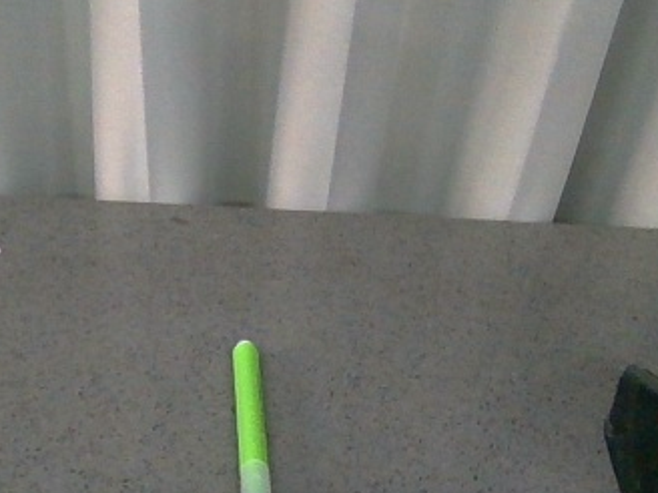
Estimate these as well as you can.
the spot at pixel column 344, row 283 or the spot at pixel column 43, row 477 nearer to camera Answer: the spot at pixel column 43, row 477
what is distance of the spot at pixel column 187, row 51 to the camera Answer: 60.5 centimetres
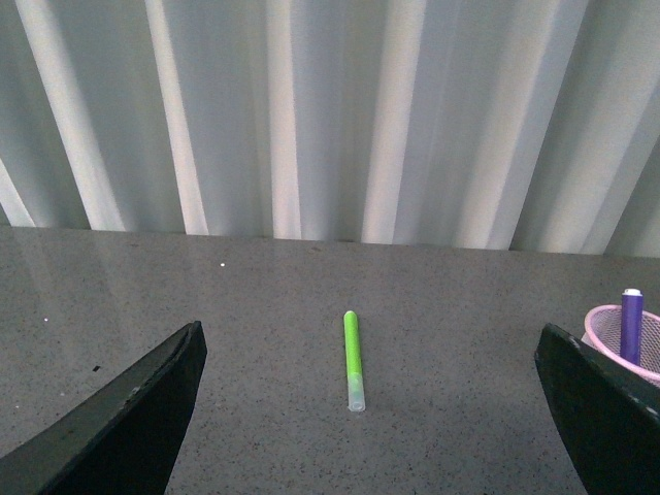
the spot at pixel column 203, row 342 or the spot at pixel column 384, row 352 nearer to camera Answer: the spot at pixel column 203, row 342
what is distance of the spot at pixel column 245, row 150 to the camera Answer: 63.8 centimetres
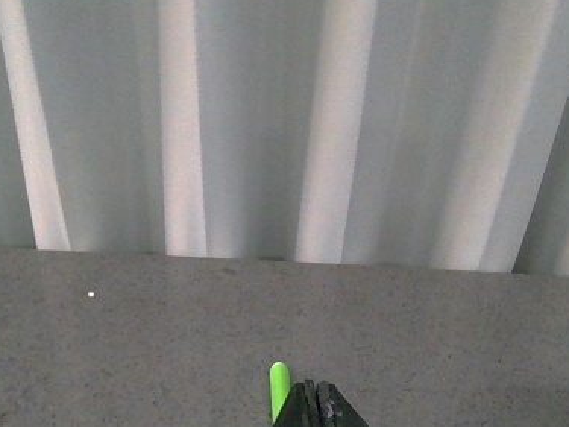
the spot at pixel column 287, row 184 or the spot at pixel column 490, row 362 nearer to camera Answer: the spot at pixel column 490, row 362
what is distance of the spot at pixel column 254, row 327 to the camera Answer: 56.6 centimetres
